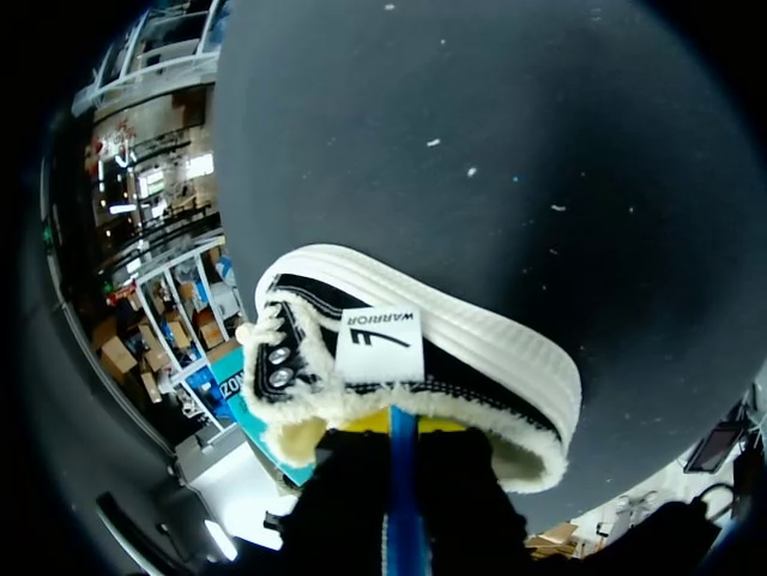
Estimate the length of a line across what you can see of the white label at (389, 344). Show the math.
Physical size ≈ 3.6 cm
Endpoints: (338, 344), (422, 344)
Size in the image = 422 - 338 = 84 px
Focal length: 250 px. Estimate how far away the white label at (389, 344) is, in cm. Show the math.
Distance from the camera = focal length * physical size / size in the image = 250 * 3.6 / 84 = 10.7 cm
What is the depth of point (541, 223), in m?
0.087
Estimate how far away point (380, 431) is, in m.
0.076
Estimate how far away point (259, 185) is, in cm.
22.5
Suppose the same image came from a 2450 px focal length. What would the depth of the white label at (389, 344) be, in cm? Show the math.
Distance from the camera = focal length * physical size / size in the image = 2450 * 3.6 / 84 = 105.0 cm
